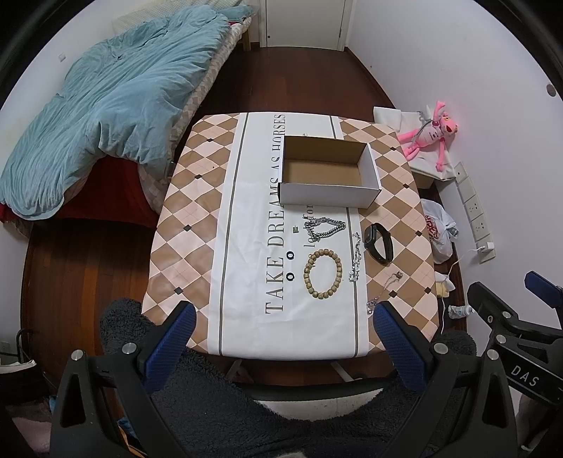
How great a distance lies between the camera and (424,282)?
0.36m

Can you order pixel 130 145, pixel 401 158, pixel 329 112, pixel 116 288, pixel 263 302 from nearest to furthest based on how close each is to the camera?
pixel 263 302, pixel 130 145, pixel 401 158, pixel 116 288, pixel 329 112

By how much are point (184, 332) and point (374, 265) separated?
352mm

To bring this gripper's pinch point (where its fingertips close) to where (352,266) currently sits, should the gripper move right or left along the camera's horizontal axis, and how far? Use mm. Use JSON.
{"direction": "right", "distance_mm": 124}

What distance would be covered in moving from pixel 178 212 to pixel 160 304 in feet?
0.60

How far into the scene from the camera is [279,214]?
0.40 metres

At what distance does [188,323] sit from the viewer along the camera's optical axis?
0.321ft

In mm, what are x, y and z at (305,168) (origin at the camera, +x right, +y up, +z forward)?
(48, 150, 440)

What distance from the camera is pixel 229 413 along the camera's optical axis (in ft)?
0.82

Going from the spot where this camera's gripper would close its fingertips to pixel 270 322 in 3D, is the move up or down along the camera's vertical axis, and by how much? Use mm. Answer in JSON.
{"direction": "down", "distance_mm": 100}

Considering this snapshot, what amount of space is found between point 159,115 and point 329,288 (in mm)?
542

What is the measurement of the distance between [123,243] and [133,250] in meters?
0.08

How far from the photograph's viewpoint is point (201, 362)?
0.29m

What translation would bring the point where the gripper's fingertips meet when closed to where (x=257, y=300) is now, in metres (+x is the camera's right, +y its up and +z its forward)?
(-0.041, -0.065, 0.214)

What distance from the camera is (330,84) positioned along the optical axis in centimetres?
133.5

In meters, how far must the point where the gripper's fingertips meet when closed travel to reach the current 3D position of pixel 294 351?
0.24

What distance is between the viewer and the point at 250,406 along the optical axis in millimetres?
268

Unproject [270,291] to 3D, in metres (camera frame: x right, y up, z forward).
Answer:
(-0.020, -0.086, 0.350)

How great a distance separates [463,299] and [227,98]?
70.82 inches

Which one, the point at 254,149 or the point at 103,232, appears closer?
the point at 254,149

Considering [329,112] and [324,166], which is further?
[329,112]

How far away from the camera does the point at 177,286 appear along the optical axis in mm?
347

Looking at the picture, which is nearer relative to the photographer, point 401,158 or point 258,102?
point 401,158

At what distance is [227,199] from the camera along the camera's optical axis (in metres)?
0.41

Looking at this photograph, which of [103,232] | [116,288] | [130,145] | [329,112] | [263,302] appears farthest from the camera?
[329,112]

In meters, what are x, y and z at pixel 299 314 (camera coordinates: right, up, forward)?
(0.028, -0.122, 0.338)

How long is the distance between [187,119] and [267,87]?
1032mm
